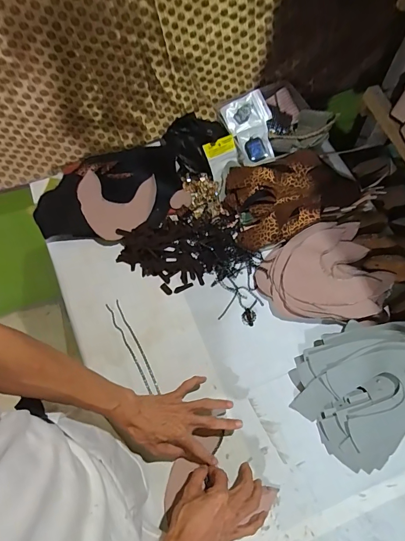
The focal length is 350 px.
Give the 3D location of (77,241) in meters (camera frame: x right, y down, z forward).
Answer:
(-0.266, -0.056, 0.766)

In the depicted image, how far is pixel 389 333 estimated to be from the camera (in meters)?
0.60

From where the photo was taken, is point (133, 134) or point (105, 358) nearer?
point (105, 358)

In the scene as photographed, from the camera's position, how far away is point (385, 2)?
828 mm

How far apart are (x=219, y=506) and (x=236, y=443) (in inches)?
5.07

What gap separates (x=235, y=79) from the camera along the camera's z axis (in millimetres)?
916

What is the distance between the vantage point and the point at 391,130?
765 millimetres

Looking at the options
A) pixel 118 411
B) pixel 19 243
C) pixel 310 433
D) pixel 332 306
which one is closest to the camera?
pixel 118 411

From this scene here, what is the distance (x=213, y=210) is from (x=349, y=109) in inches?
26.26

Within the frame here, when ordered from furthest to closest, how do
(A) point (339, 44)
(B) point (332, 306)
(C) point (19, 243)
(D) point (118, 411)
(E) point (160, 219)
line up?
1. (C) point (19, 243)
2. (A) point (339, 44)
3. (E) point (160, 219)
4. (B) point (332, 306)
5. (D) point (118, 411)

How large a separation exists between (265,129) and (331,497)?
0.75m

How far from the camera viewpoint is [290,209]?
0.70 m

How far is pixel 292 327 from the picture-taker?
67.1cm

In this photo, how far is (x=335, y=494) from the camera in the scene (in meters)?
0.54

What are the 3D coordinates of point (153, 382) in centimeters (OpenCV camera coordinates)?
(-9.0, 20.8, 62.8)

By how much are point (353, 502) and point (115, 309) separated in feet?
1.77

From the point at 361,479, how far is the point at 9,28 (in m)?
1.00

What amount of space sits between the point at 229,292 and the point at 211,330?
88 mm

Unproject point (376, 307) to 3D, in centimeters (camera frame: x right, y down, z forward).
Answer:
(32.8, 7.3, 65.0)

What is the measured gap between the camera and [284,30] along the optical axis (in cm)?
84.1

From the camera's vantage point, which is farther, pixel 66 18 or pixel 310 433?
pixel 66 18

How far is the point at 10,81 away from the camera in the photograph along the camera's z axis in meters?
0.77

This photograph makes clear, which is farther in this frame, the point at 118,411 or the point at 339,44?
the point at 339,44
